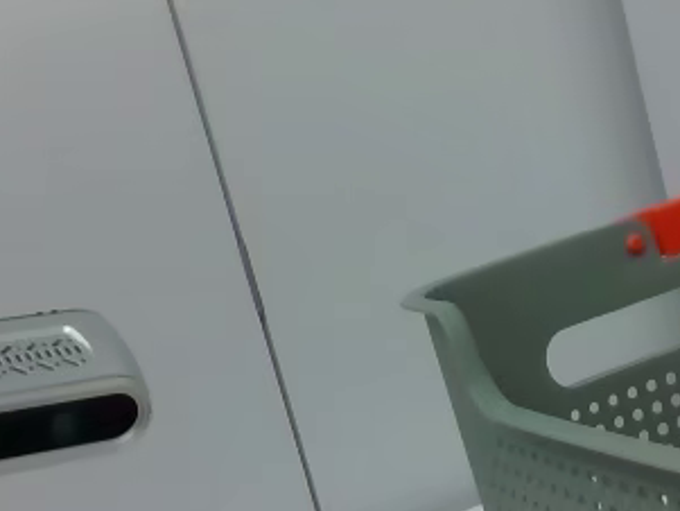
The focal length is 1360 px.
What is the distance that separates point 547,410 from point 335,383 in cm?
30.8

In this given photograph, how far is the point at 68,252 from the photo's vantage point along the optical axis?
818mm

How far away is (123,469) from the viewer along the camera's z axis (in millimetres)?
836

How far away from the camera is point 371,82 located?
0.879 metres

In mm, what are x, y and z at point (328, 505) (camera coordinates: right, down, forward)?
(-7, 163, 885)

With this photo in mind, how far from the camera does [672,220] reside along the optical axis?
2.022 feet

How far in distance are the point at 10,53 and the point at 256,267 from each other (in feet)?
0.641

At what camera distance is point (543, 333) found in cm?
59.1

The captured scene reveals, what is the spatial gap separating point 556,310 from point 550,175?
344 mm

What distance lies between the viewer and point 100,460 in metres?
0.831

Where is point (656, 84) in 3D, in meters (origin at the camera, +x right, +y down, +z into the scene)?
(0.207, -0.112, 0.903)

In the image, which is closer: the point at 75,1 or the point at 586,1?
the point at 75,1

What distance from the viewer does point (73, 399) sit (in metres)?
0.458

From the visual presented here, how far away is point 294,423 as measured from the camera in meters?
0.876

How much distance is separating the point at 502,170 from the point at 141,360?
272 mm

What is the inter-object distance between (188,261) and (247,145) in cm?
8.1

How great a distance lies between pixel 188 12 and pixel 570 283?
34.4 centimetres

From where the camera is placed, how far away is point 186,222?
0.842 m

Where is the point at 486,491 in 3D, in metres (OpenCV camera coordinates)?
(0.057, 0.092, 0.528)
